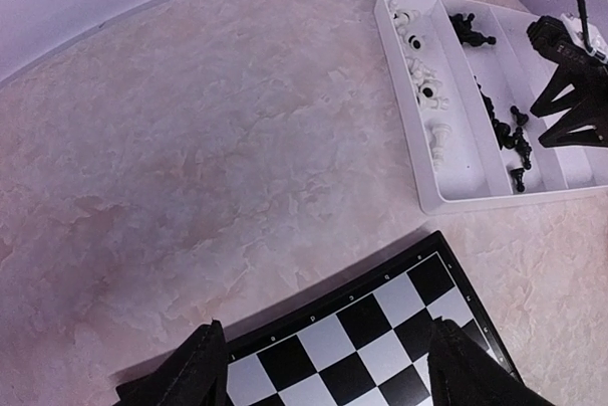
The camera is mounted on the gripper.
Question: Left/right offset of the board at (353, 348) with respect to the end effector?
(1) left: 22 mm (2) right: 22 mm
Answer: 2

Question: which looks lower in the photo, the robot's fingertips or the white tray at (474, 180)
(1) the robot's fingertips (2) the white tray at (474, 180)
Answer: 1

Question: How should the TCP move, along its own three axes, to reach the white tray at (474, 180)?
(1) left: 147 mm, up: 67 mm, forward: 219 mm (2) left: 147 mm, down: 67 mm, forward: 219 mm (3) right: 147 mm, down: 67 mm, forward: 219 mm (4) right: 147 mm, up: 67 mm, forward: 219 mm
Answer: 3

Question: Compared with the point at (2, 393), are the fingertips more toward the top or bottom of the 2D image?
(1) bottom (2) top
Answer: 2

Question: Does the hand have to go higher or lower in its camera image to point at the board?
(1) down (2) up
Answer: 1

